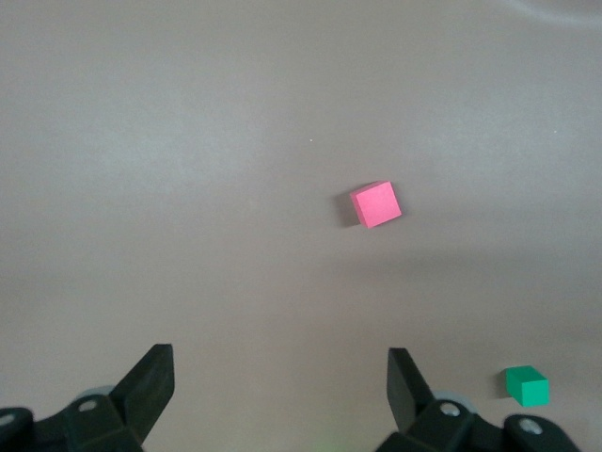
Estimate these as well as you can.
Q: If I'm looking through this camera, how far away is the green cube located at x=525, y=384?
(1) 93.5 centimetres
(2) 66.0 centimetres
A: (2)
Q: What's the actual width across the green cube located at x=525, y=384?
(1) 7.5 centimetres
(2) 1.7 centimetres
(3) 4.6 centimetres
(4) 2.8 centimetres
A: (1)
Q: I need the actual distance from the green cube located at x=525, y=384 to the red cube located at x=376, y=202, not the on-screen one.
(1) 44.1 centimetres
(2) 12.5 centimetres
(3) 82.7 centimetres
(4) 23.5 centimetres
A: (1)
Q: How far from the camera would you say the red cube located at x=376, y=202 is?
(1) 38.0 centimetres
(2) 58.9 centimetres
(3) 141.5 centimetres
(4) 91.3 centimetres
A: (2)
